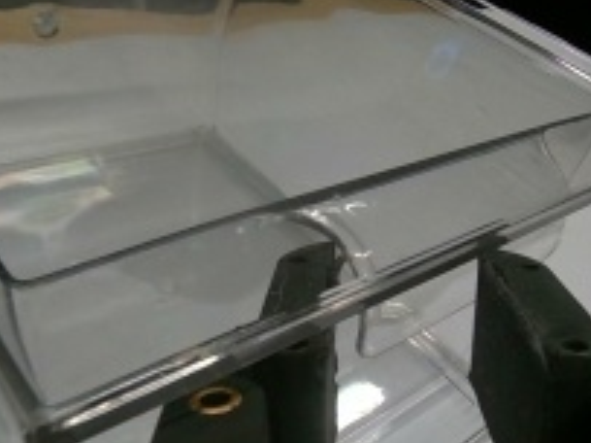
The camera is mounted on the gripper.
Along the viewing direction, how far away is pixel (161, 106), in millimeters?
295 millimeters.
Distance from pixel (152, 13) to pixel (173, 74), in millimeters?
28 millimeters.
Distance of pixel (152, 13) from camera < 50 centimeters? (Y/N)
Y.
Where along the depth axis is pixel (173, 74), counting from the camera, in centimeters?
29.1 centimeters.
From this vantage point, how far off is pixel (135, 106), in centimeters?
28.9 centimeters.
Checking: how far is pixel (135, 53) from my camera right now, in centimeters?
27.9 centimeters.
